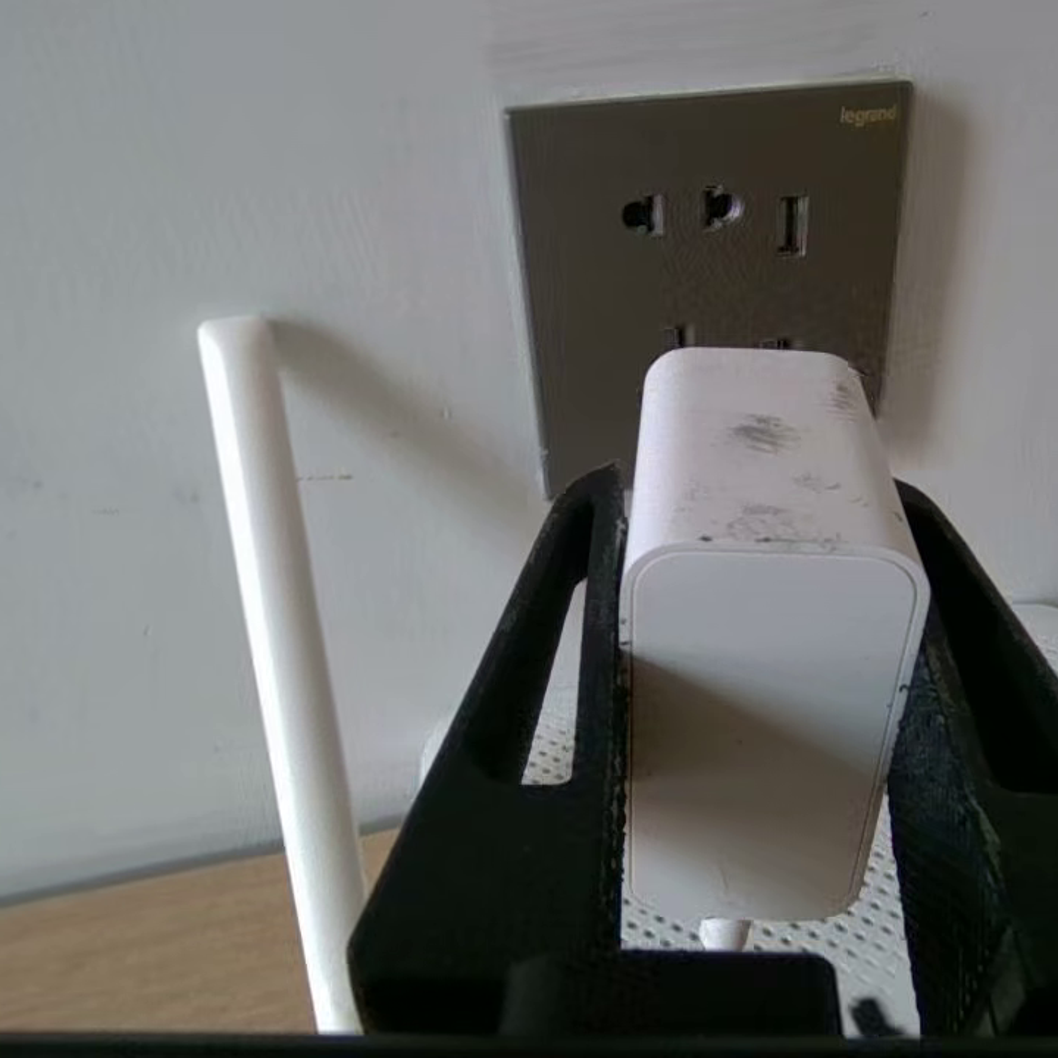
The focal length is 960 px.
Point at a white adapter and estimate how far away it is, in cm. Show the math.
Position in the image: (770, 616)
Edge pixels: (625, 647), (919, 647)
Apparent size = 919 - 625 = 294 px
Actual size: about 2.9 cm
Depth = focal length * actual size / apparent size = 960 * 2.9 / 294 = 9.5 cm
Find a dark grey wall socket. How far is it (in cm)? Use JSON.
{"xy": [703, 206], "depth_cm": 20.4}
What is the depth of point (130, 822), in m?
0.263
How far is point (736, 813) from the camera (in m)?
0.109
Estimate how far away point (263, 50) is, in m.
0.181
